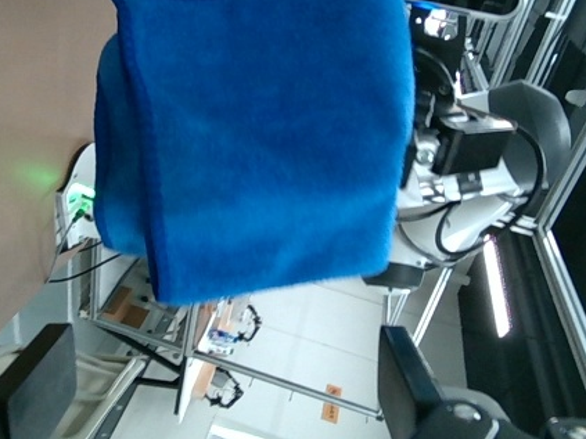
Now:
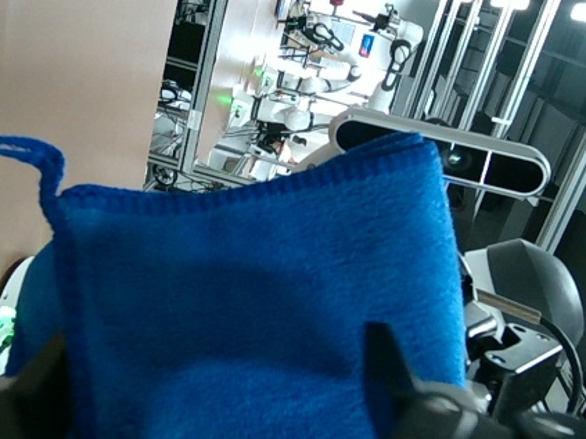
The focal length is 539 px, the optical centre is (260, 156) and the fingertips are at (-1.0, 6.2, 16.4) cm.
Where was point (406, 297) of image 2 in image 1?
[366, 52]
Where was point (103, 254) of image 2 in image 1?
[151, 25]
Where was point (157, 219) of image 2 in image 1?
[188, 3]
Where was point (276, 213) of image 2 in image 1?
out of view
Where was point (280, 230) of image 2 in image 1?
[277, 9]
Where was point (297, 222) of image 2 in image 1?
[288, 3]
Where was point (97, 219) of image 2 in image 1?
[146, 1]
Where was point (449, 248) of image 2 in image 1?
[400, 20]
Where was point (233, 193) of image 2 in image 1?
out of view
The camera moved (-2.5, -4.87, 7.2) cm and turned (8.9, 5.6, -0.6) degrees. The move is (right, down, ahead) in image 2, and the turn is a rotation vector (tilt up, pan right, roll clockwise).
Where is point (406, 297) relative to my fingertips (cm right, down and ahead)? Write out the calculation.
In image 1: (366, 52)
Lens distortion: small
Corrected for the turn = (366, 52) rotated by (-8.9, -5.6, 0.6) degrees = (311, 139)
Disparity in y = 139 − 297 = -158 px
Pixels from centre = 139 − 156 = -17 px
Depth = (focal length × move down − pixels from centre × move ahead) / disparity = (539 × (-4.87) − (-17) × 7.2) / (-158) = (-2624.93 − (-122.4)) / (-158) = -2502.53 / (-158) = 15.8 cm
Right of the camera = (x − centre x) × depth / focal length = (406 − 260) × 15.8 / 539 = 4.3 cm
Down from the camera = (y − centre y) × depth / focal length = (297 − 156) × 15.8 / 539 = 4.1 cm
Offset = (right, down, depth) − fingertips = (4.3, 4.1, 15.8) − (-1.0, 6.2, 16.4) = (5.3, -2.1, -0.6) cm
Between the fingers? no
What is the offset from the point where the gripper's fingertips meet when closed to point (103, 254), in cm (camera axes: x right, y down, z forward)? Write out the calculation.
In image 1: (151, 25)
Lens distortion: small
Corrected for the turn = (151, 25) rotated by (-8.9, -5.6, 0.6) degrees = (99, 108)
Disparity in y = 108 − 254 = -146 px
Pixels from centre = 108 − 156 = -48 px
Depth = (focal length × move down − pixels from centre × move ahead) / disparity = (539 × (-4.87) − (-48) × 7.2) / (-146) = (-2624.93 − (-345.6)) / (-146) = -2279.33 / (-146) = 15.6 cm
Right of the camera = (x − centre x) × depth / focal length = (103 − 260) × 15.6 / 539 = -4.5 cm
Down from the camera = (y − centre y) × depth / focal length = (254 − 156) × 15.6 / 539 = 2.8 cm
Offset = (right, down, depth) − fingertips = (-4.5, 2.8, 15.6) − (-1.0, 6.2, 16.4) = (-3.5, -3.4, -0.8) cm
Between the fingers? no
